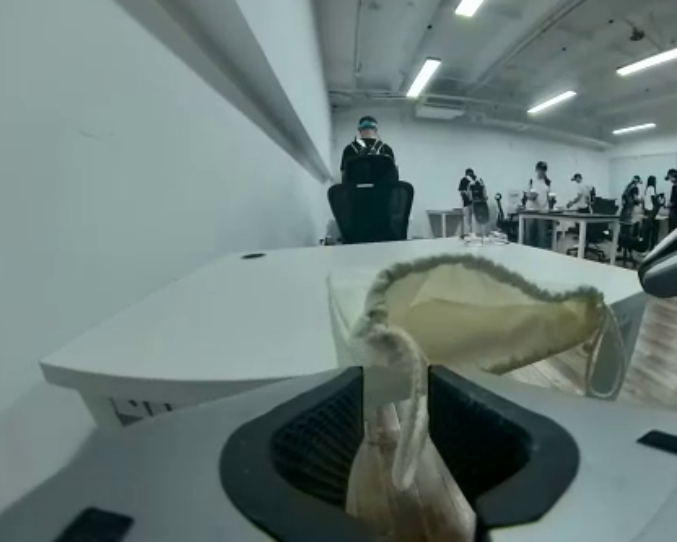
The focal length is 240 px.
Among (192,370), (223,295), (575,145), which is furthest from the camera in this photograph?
(575,145)

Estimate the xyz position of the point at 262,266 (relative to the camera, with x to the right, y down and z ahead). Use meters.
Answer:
(-0.169, -0.010, 0.556)

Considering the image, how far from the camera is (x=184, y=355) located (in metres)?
0.206

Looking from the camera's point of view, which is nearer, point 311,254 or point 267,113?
point 311,254

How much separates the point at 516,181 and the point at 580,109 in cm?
273.4

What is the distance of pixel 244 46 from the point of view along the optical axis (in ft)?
2.270

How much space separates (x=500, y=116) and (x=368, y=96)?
10.101ft

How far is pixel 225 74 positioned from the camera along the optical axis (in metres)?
0.793

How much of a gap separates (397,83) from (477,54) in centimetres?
164.0

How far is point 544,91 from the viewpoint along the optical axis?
11.236 feet

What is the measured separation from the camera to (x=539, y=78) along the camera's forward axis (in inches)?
119.16

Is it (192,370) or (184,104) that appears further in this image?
(184,104)

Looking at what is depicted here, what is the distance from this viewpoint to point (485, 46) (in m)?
2.438

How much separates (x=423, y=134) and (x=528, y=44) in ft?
9.388

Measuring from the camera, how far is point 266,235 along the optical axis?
1.419 m

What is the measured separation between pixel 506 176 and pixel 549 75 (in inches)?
100.64

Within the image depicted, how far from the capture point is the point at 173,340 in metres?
0.233

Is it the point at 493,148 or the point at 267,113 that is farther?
the point at 493,148

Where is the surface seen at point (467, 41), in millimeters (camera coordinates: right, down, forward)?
(1731, -3424, 2413)

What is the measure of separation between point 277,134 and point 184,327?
66.27 inches

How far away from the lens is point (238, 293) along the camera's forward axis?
373mm

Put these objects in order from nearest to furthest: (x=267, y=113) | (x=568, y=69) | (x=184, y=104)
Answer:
(x=184, y=104)
(x=267, y=113)
(x=568, y=69)

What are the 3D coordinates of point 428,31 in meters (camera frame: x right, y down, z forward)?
(1.063, -3.308, 2.343)
